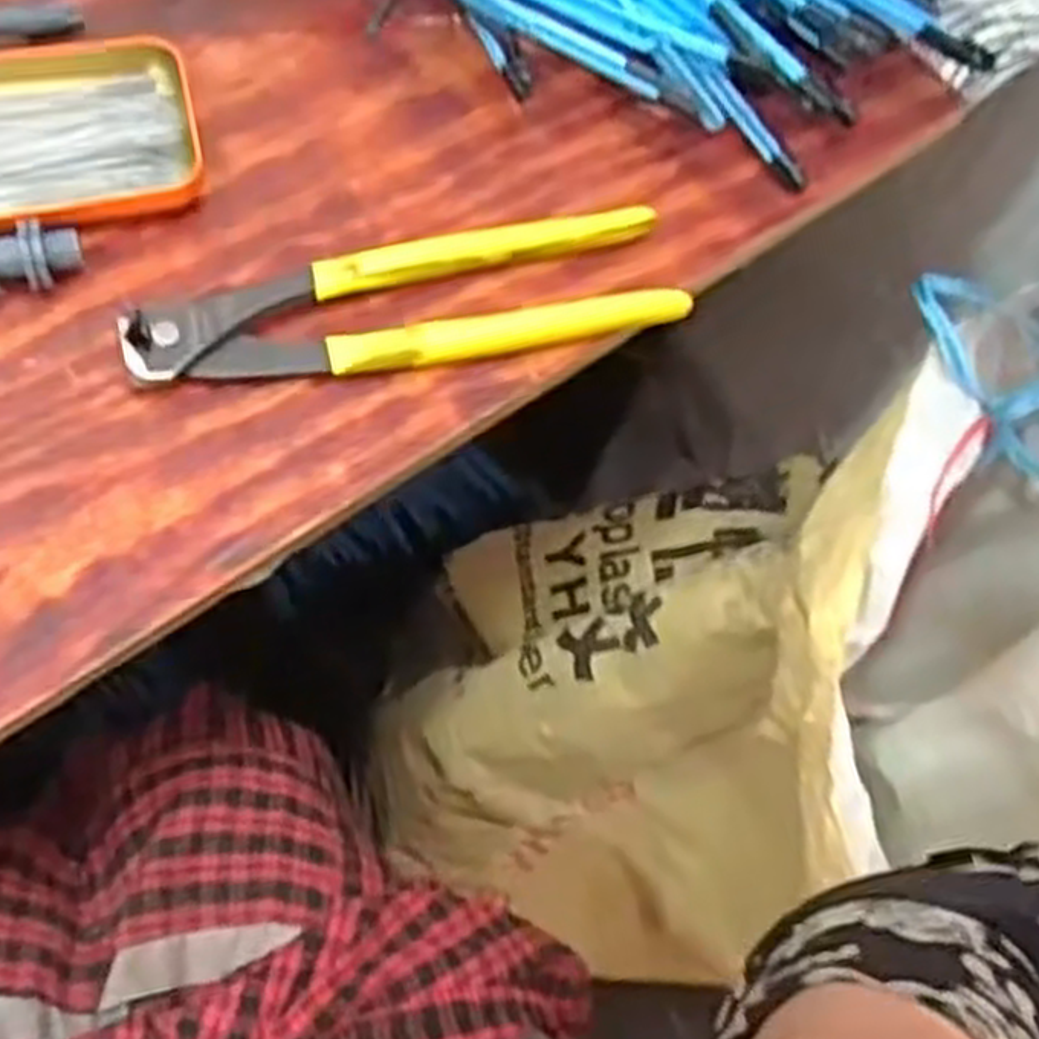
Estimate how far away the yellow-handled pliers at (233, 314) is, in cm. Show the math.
Opposite edges: (120, 321), (650, 231)
Actual size across the view: about 19.4 cm
Apparent size = sqrt((650 - 120)^2 + (321 - 231)^2) = 538 px
Focal length: about 1170 px
Distance = focal length * actual size / apparent size = 1170 * 19.4 / 538 = 42.2 cm
